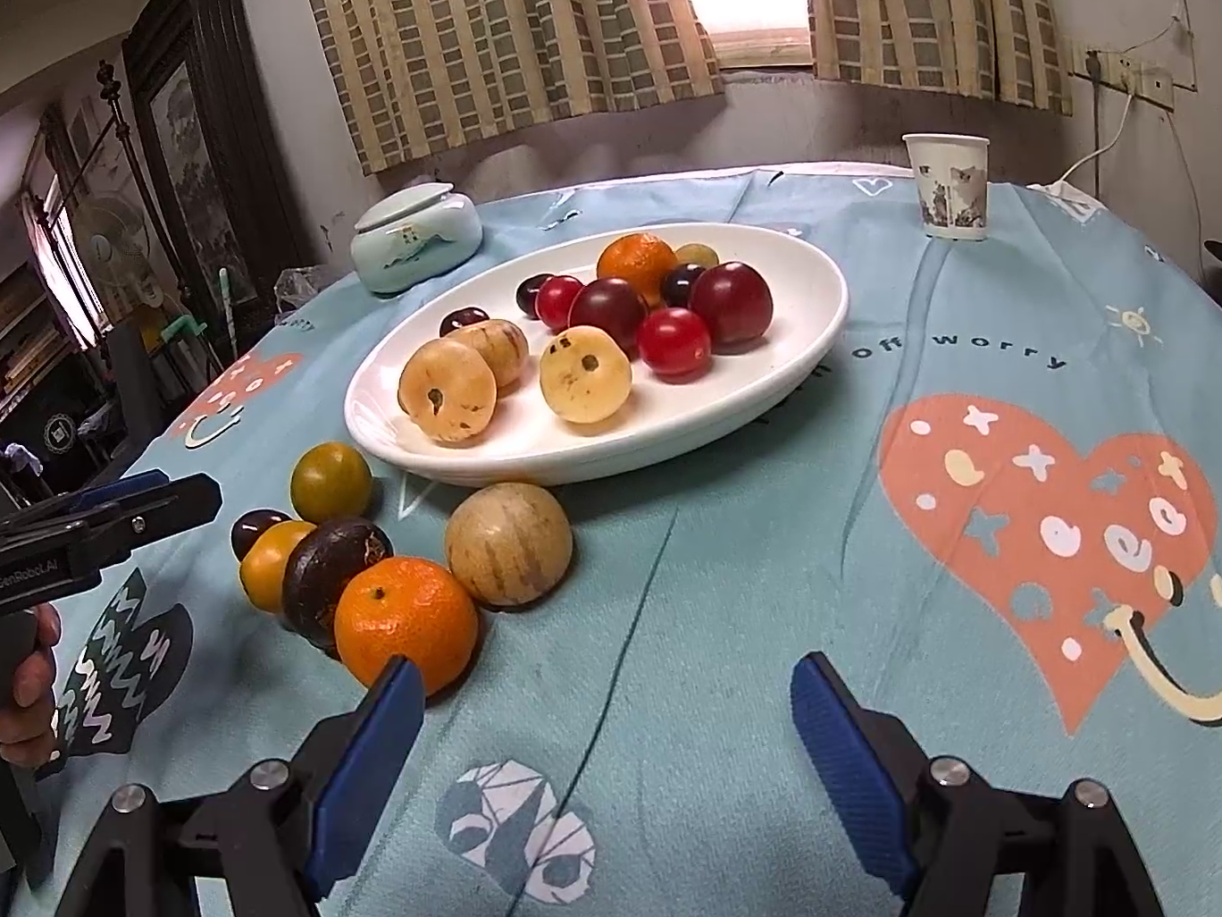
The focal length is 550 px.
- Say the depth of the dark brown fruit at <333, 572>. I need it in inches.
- 6.3in.
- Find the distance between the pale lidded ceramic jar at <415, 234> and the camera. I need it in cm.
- 43.6cm.
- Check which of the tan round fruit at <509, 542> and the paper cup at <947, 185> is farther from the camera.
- The paper cup.
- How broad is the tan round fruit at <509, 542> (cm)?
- 3.9cm.
